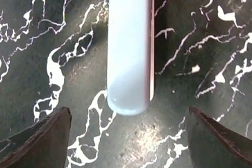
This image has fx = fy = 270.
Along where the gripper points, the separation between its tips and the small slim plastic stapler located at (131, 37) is 0.05m.
